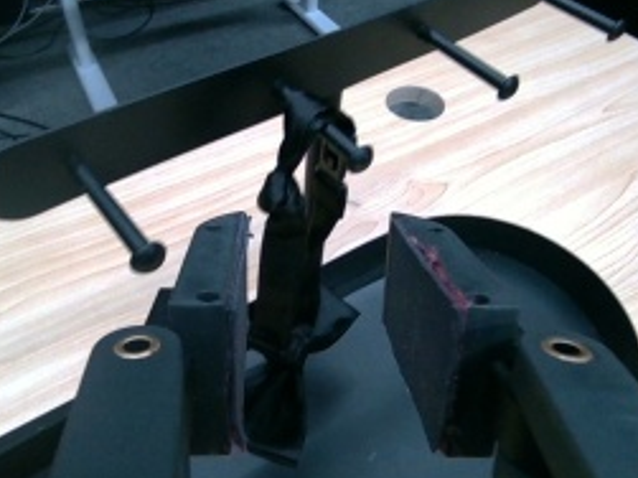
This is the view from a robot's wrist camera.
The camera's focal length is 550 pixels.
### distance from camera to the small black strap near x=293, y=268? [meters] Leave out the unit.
0.195

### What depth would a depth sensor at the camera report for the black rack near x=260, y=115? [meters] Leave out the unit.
0.174

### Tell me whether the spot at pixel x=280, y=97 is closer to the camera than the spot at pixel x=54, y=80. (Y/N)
Y

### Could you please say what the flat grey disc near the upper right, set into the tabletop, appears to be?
It appears to be a round cable-hole cover in the tabletop.

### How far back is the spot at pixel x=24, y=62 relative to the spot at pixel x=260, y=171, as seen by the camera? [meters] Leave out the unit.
1.207

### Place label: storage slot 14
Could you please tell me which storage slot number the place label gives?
The place label gives storage slot 14.

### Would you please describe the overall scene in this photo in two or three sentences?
Two dark gripper jaws reach in from the bottom of the view towards a black strap-like item hanging from a peg on a black rack. The rack has a rounded base and stands on a light wood-grain surface. Behind it, there is a dark carpeted floor with pale table legs and some cables.

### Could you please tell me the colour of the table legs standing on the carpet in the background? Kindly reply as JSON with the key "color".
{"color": "white"}

